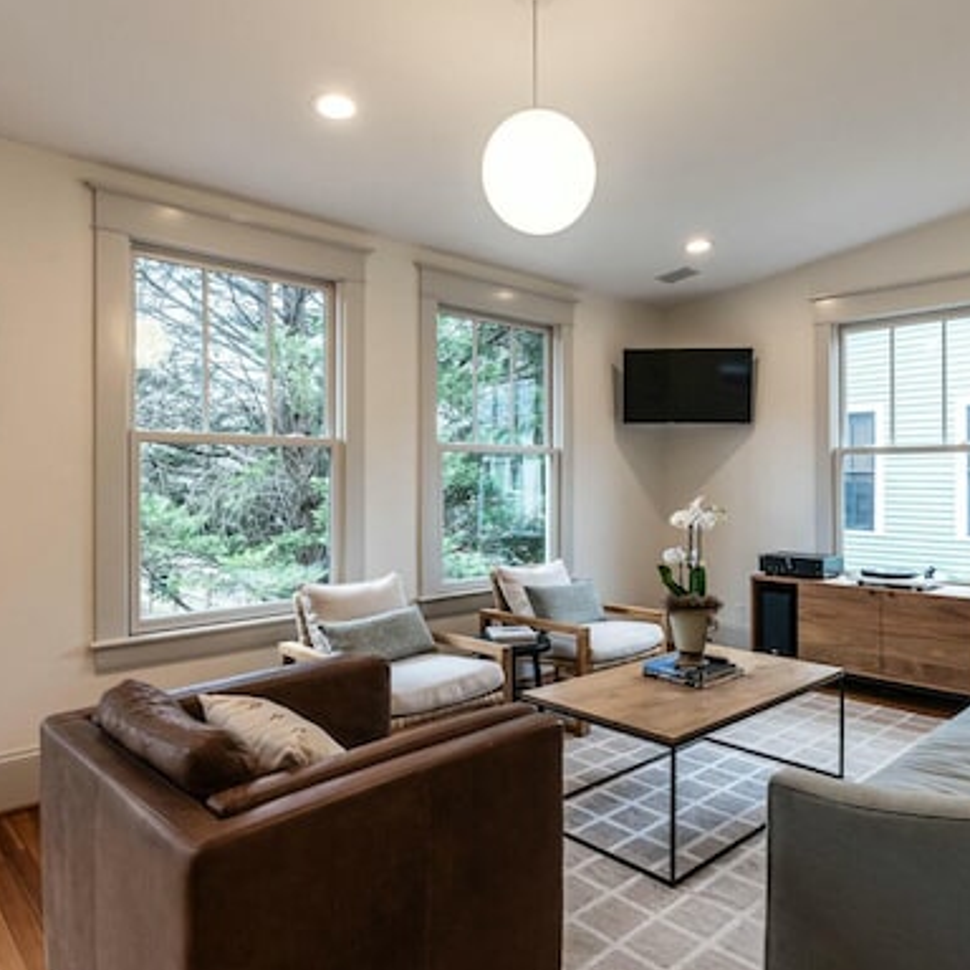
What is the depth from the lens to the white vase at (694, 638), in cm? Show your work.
Edge pixels: (691, 607), (691, 663)
Real size across the line of sight ≈ 22.7 cm
Apparent size = 663 - 607 = 56 px
Focal length ≈ 750 px
Depth = focal length · real size / apparent size = 750 · 22.7 / 56 = 304.0 cm
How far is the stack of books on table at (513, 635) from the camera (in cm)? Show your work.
Edge pixels: (483, 634), (538, 636)
Real size across the line of sight ≈ 28.6 cm
Apparent size = √((538 - 483)² + (636 - 634)²) = 55 px
Depth = focal length · real size / apparent size = 750 · 28.6 / 55 = 390.0 cm
